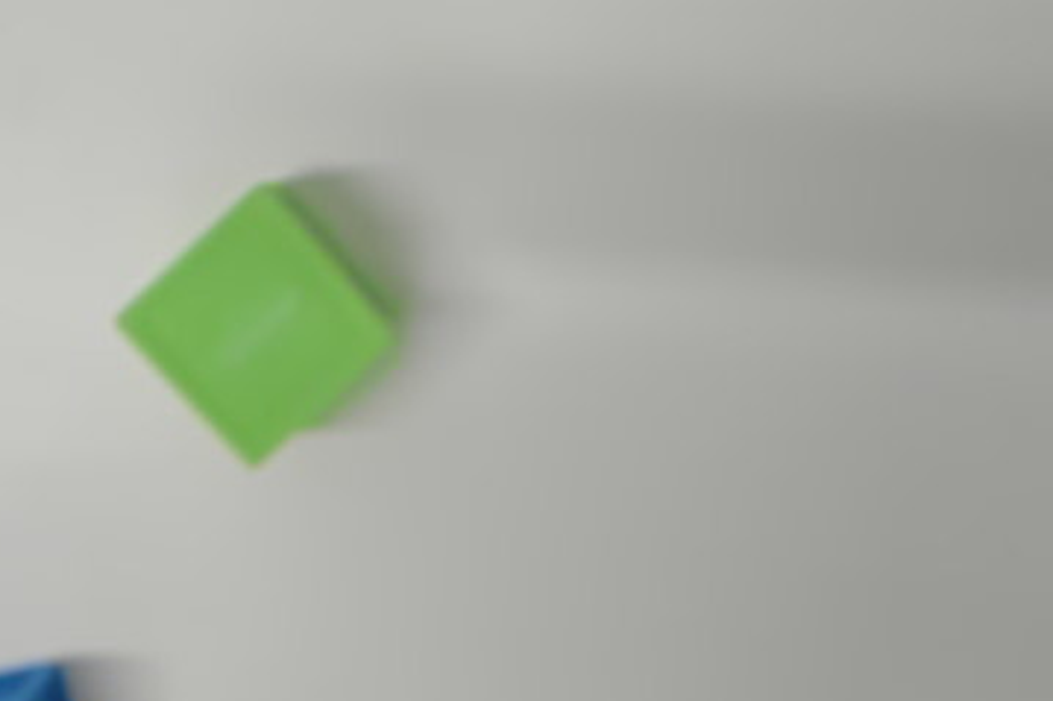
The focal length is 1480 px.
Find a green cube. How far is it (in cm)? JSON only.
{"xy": [265, 327], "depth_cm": 39.4}
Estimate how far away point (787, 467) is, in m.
0.45
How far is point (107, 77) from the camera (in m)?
0.43
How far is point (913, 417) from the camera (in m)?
0.45
